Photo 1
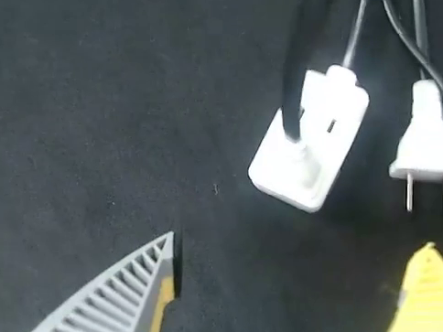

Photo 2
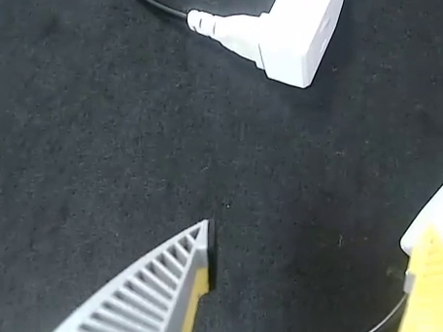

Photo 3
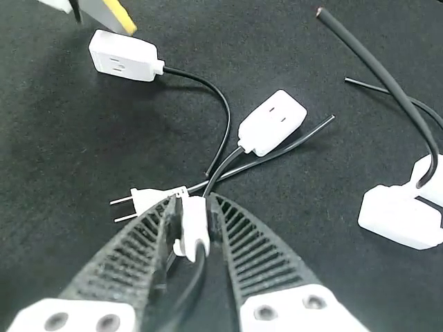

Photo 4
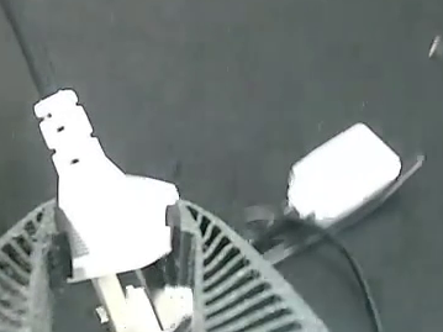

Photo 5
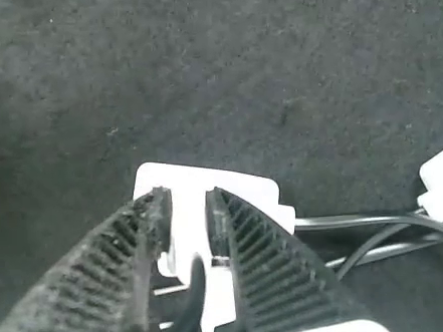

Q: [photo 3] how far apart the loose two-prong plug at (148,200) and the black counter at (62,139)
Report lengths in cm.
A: My estimate is 8.5 centimeters.
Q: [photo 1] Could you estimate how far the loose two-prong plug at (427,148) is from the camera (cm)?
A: 15.4 centimeters or so.
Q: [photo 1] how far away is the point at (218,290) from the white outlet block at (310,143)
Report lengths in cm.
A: approx 6.7 centimeters
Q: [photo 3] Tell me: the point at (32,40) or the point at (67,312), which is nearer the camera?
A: the point at (67,312)
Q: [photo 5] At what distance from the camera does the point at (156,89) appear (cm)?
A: Estimated at 16.8 centimeters.
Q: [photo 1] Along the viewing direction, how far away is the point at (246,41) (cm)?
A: I'd estimate 17.9 centimeters.
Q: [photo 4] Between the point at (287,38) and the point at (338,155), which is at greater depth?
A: The point at (287,38) is the more distant one.
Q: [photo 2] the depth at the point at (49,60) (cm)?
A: The depth is 20.5 centimeters.
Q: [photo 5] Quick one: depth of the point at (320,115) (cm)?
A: Estimated at 17.2 centimeters.
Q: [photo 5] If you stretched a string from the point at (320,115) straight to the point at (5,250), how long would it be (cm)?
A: approx 12.6 centimeters
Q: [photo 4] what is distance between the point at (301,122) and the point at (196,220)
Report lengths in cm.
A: Looks like 20.4 centimeters.
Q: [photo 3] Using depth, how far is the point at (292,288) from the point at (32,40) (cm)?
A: ~29.4 centimeters
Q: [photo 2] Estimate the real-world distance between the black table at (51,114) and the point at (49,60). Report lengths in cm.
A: Somewhere around 2.6 centimeters.
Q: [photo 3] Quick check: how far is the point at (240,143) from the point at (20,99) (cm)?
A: 17.5 centimeters
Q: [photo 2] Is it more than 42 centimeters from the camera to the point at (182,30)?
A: No
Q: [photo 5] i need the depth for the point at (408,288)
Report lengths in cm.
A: Roughly 17.8 centimeters from the viewpoint.
